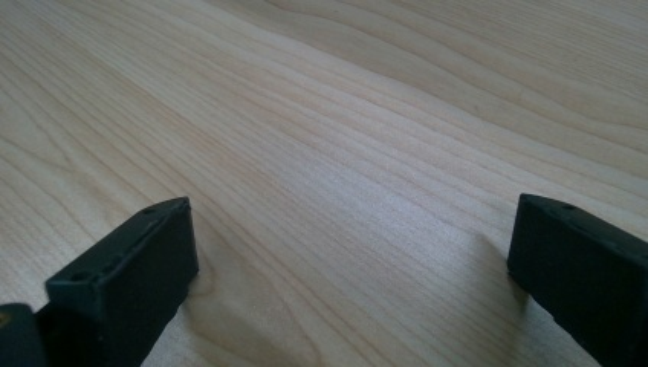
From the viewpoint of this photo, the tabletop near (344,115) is 124 mm away.
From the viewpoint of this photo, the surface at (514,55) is 138 mm away.
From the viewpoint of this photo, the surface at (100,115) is 123 mm away.
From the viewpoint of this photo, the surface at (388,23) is 147 mm away.
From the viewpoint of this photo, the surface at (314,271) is 97 mm away.
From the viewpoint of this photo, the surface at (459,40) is 142 mm away.
